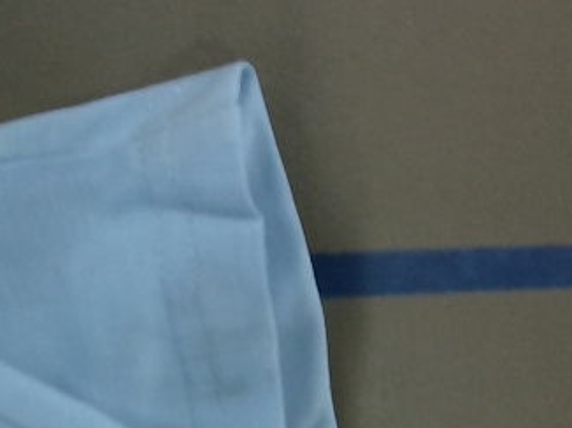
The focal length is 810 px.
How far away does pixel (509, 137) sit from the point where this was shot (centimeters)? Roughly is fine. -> about 18 cm
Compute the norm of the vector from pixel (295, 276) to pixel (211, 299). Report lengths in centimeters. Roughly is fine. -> about 2 cm
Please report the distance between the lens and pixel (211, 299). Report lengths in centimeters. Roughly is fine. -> about 16 cm
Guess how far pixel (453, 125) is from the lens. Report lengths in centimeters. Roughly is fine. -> about 18 cm
